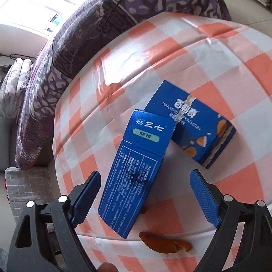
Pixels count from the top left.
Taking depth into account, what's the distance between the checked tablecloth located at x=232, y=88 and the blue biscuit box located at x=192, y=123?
Roughly 7.2 cm
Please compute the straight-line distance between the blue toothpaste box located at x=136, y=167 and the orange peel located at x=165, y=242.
Roughly 12.1 cm
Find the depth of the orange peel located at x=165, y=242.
Roughly 13.1 cm
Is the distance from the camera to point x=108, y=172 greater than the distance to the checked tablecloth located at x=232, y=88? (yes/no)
Yes
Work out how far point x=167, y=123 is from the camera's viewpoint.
Roughly 12.3 cm
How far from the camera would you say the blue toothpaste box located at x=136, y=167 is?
Roughly 13.0 cm
